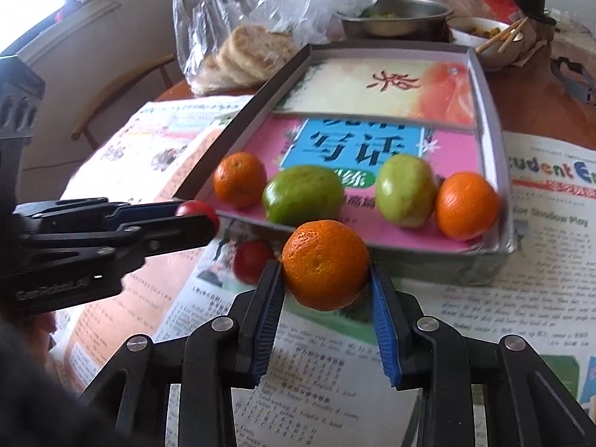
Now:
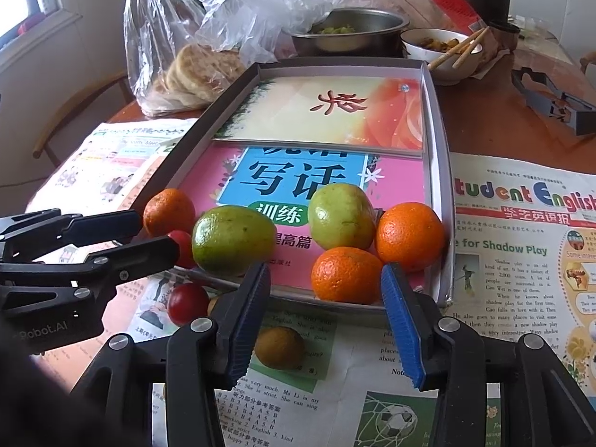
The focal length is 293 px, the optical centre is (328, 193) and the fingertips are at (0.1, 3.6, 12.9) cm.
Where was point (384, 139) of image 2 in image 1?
[438, 114]
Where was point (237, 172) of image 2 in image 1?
[299, 141]
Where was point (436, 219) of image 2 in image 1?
[491, 188]
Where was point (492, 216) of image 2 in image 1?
[538, 188]
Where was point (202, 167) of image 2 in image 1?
[262, 137]
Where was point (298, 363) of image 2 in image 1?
[364, 317]
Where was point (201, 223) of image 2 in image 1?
[273, 184]
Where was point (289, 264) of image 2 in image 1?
[356, 221]
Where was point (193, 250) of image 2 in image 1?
[266, 208]
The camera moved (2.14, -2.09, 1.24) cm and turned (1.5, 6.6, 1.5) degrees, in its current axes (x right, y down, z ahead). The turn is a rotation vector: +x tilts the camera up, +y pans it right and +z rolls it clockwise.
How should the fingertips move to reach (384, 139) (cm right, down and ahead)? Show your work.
In image 1: (438, 114)
Lens distortion: too large to triangulate
Estimated depth ≈ 24.6 cm
Right of the camera ≈ 4.8 cm
Down from the camera ≈ -4.7 cm
Offset = (right, down, depth) - fingertips = (4.8, -4.7, 24.6) - (0.1, 3.6, 12.9) = (4.7, -8.3, 11.7) cm
Would closing now pinch that exact spot? no
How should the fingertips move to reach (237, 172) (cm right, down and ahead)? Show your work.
In image 1: (299, 141)
Lens distortion: too large to triangulate
Estimated depth ≈ 24.9 cm
Right of the camera ≈ -8.0 cm
Down from the camera ≈ -1.8 cm
Offset = (right, down, depth) - fingertips = (-8.0, -1.8, 24.9) - (0.1, 3.6, 12.9) = (-8.1, -5.4, 12.0) cm
Would closing now pinch that exact spot? no
